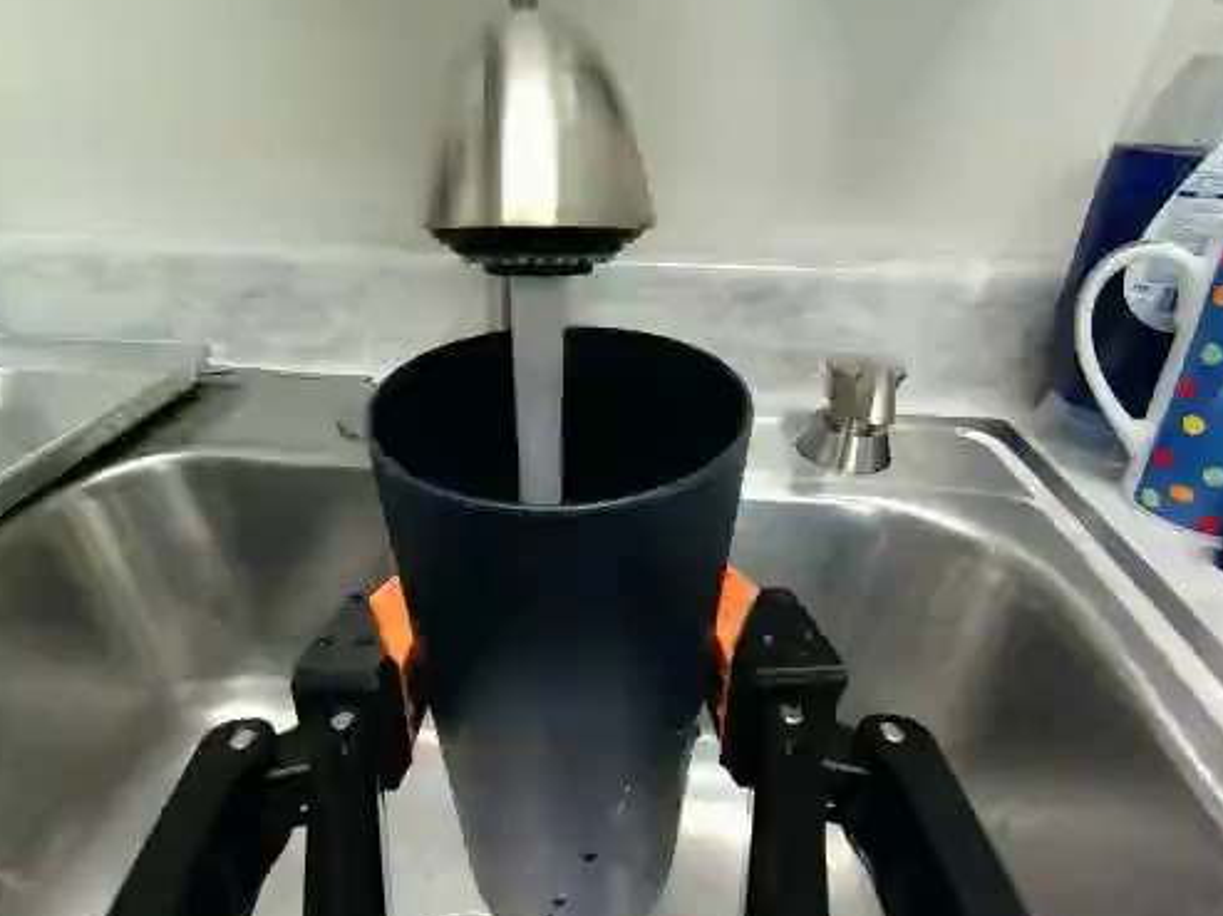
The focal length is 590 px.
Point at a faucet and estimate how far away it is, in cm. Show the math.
Pixel: (844, 438)
Opposite edges: (840, 469), (859, 359)
Apparent span = √((859 - 840)² + (469 - 359)²) = 112 px
True span ≈ 6.5 cm
Depth = focal length × true span / apparent span = 590 × 6.5 / 112 = 34.2 cm
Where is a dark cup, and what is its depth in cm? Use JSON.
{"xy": [564, 616], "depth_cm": 9.7}
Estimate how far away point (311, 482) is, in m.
0.376
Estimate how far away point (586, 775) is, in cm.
12.3
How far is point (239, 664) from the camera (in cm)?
43.0
